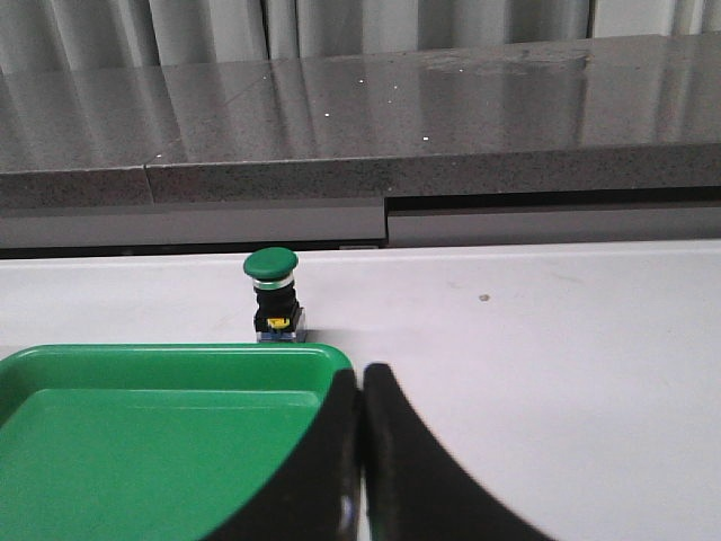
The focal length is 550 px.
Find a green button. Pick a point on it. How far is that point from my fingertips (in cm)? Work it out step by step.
Where the fingertips would meet: pixel (371, 409), depth ≈ 11.7 cm
Green button: pixel (272, 264), depth ≈ 38.3 cm
Ahead = object depth - fingertip depth = 38.3 - 11.7 = 26.6 cm
Right of the fingertips ≈ -6.2 cm
Down from the fingertips ≈ -2.7 cm
Distance = √(ahead² + right² + down²) = √(26.6² + (-6.2)² + (-2.7)²) = 27.4 cm
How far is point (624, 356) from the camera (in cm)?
38.8
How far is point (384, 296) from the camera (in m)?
0.479
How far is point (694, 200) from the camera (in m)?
0.516
